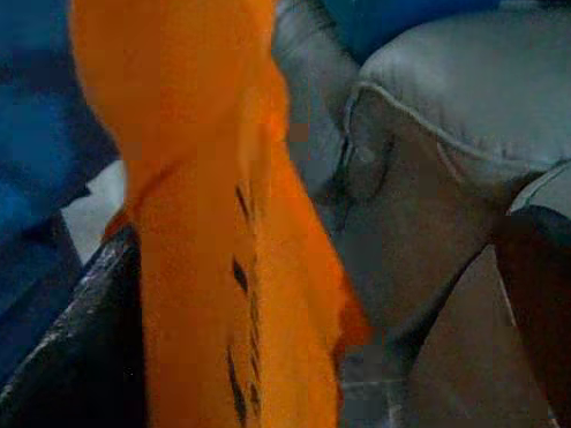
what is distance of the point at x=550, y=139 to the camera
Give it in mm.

The camera is 320 millimetres from the point at x=550, y=139.

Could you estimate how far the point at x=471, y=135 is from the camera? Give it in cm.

About 34.3 centimetres from the camera.

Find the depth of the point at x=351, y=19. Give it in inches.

I'd estimate 19.7 inches.

